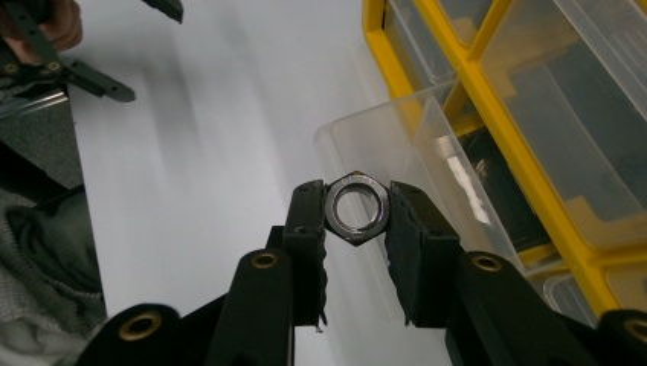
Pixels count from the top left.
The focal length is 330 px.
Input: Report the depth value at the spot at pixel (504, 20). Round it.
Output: 6 in.
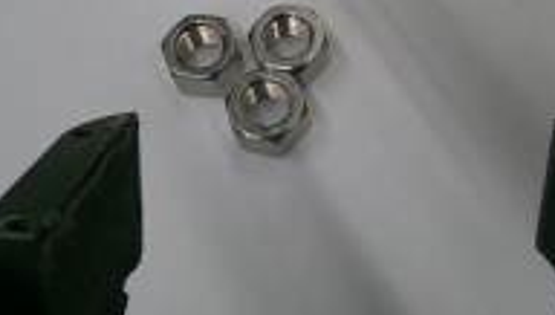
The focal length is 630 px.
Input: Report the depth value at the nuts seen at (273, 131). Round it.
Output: 7 in.
